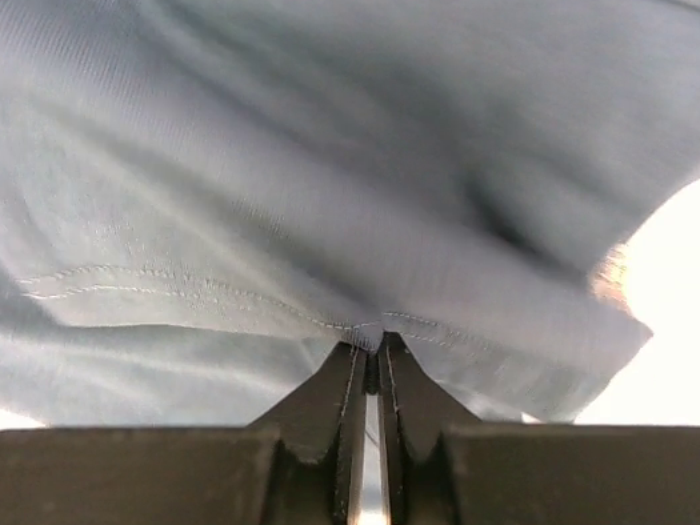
From the camera, how far is the surface at (356,204)? (Unit: centimeters) -> I'd estimate 13.5 centimetres.
what's the real distance the surface at (492,324) to the surface at (459,359)
(Unit: centimeters) -> 1.5 centimetres or so.
Please identify which of the surface at (492,324) and the surface at (470,33) is nearest the camera. -> The surface at (470,33) is closer to the camera.
What distance is the surface at (459,359) from the camera at? (Unit: centimeters) -> Its depth is about 15.5 centimetres.
